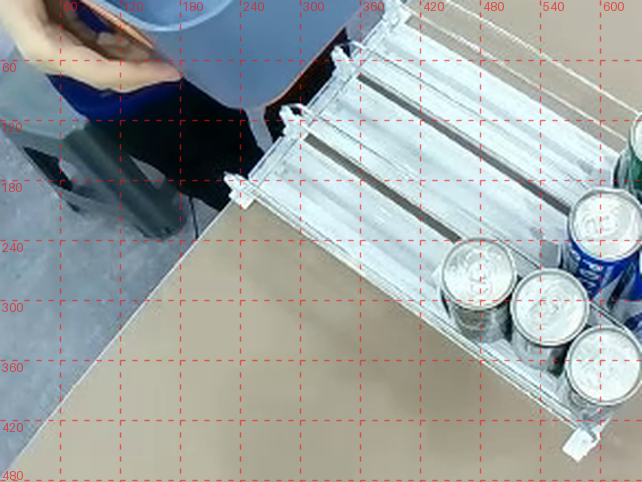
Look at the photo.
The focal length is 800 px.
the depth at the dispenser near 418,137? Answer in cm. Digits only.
69.0
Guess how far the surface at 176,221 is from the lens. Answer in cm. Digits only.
168.9
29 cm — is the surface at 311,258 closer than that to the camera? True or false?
false
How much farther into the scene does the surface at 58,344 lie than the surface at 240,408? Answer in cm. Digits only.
103.3
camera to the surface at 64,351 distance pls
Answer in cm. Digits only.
167.6
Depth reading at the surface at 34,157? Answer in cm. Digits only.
157.7
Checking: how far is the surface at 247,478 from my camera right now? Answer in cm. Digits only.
63.3
